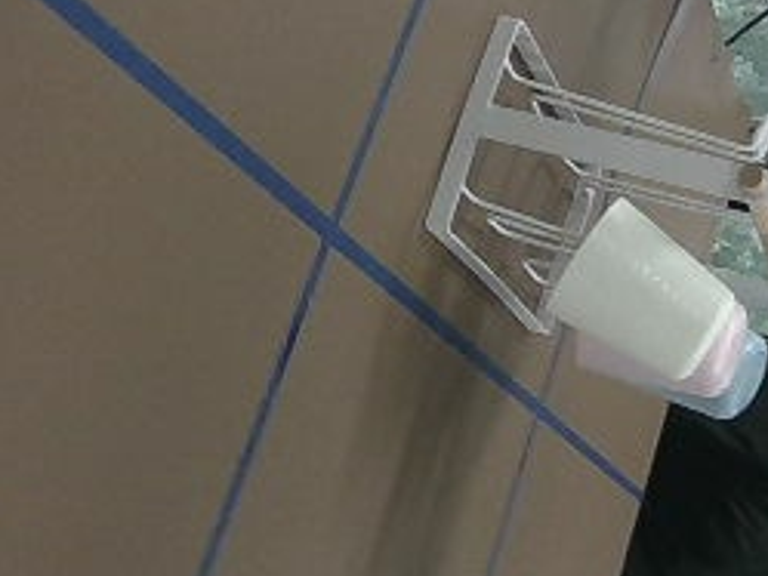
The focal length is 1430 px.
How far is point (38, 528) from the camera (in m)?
0.515
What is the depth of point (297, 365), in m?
0.673
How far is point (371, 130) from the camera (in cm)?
69.7
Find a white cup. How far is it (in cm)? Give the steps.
Location: (636, 294)
Edge pixels: (577, 248), (708, 346)
Span in the image = sqrt((708 - 577)^2 + (346 - 248)^2) = 164 px
Physical span: about 8.5 cm
Distance = focal length * physical span / span in the image = 1430 * 8.5 / 164 = 74.1 cm
